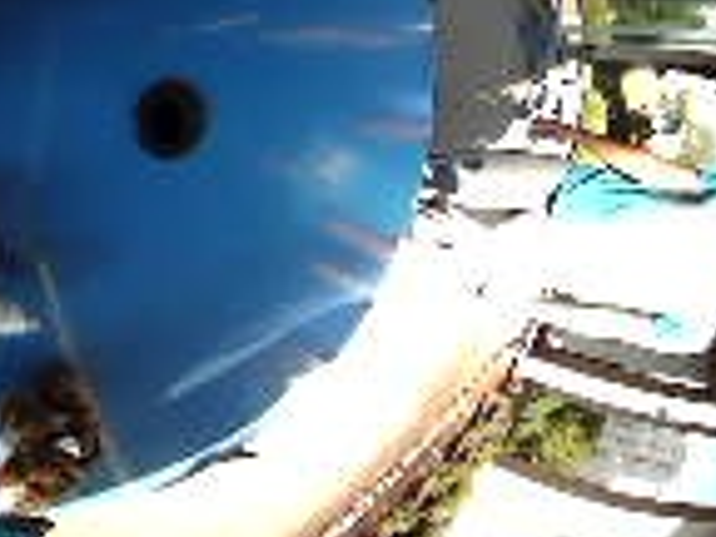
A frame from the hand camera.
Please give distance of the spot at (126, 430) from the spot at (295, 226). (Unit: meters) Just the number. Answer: 0.324
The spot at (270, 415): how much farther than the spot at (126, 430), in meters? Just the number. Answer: 0.223
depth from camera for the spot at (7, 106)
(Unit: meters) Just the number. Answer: 0.173
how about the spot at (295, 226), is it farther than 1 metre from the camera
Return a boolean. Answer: False
